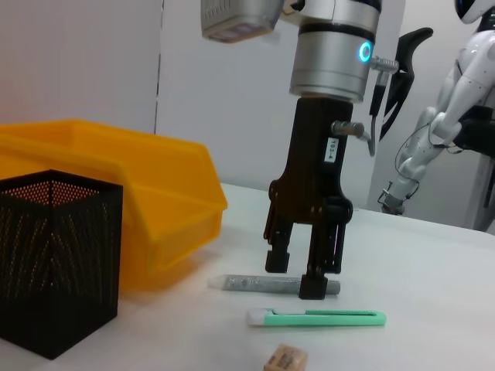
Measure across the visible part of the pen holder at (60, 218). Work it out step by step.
True size ≈ 13.9 cm
Edge pixels: (61, 172), (61, 353)
Size in pixels = 353 − 172 = 181 px
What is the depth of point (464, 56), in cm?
180.7
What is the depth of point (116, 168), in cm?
38.5
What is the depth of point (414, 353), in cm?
38.3
